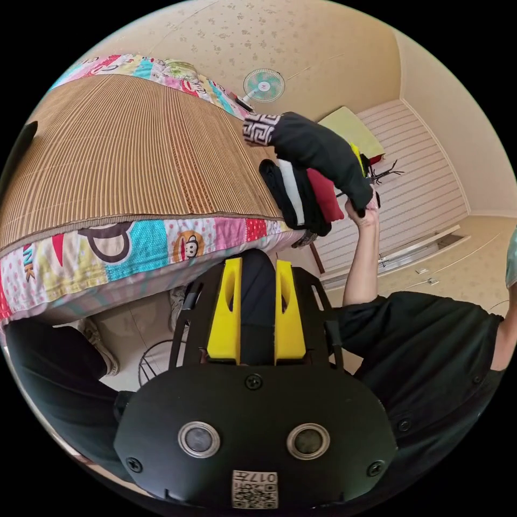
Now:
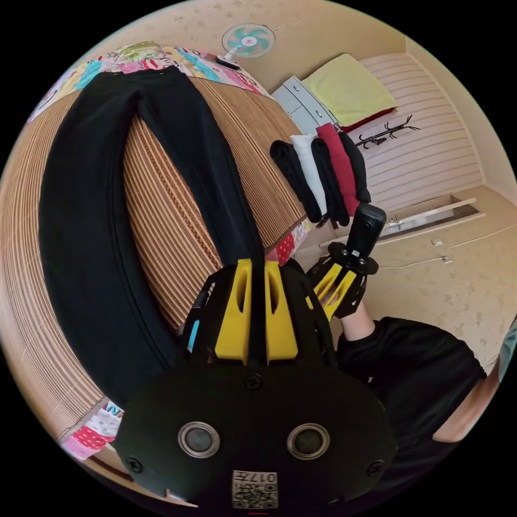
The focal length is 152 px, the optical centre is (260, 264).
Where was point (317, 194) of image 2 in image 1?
[295, 203]
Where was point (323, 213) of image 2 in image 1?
[300, 223]
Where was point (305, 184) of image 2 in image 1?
[285, 195]
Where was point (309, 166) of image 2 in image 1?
[290, 181]
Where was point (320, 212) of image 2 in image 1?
[297, 220]
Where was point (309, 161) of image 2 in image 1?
[290, 177]
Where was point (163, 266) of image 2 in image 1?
[149, 186]
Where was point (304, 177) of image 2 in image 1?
[285, 189]
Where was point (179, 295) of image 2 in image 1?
[149, 205]
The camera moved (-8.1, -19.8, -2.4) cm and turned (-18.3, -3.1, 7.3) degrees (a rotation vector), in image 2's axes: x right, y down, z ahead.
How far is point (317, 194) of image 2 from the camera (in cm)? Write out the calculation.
Same point in image 1: (295, 203)
Lens distortion: too large to triangulate
Estimated depth ≈ 51.9 cm
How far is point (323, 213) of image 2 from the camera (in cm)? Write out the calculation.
Same point in image 1: (300, 223)
Lens distortion: too large to triangulate
Estimated depth ≈ 54.8 cm
